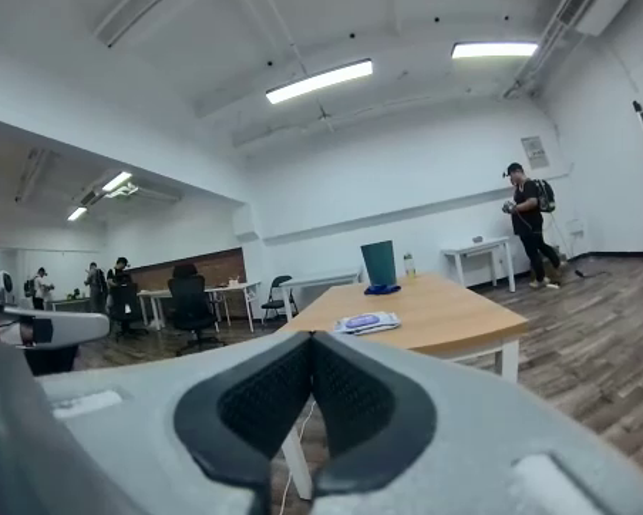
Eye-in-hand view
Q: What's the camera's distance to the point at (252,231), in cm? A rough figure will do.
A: About 342 cm.
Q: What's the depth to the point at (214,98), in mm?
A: The camera is 2223 mm from the point at (214,98).
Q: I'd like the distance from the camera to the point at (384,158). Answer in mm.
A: It's roughly 3078 mm from the lens.
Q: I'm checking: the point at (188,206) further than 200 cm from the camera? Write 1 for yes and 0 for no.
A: 1
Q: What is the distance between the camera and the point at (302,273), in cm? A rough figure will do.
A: 364 cm, roughly.
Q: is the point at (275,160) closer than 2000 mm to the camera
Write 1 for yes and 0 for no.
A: 0
